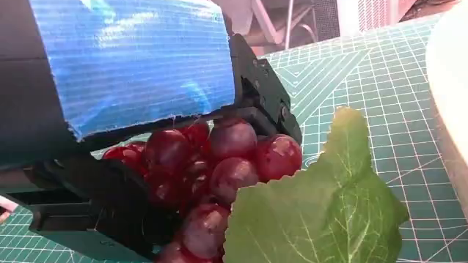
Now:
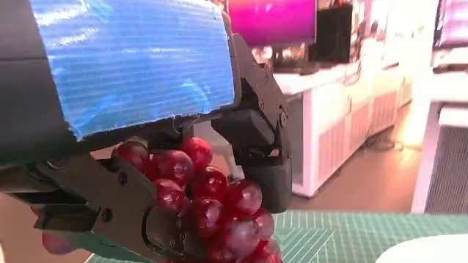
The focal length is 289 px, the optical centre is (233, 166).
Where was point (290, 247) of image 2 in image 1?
[305, 83]
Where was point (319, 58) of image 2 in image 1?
out of view
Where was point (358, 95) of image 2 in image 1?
out of view
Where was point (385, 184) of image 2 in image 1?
hidden
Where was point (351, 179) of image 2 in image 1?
hidden
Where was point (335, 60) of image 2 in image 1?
out of view
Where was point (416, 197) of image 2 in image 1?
out of view
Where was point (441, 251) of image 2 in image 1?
out of view
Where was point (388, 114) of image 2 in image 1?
out of view
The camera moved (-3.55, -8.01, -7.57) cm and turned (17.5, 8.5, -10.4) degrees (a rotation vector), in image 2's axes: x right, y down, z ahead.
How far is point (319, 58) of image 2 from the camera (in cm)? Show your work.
Same point in image 1: out of view, so can't triangulate
Estimated depth ≈ 206.5 cm
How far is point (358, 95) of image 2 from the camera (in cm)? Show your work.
Same point in image 1: out of view, so can't triangulate
Estimated depth ≈ 232.4 cm
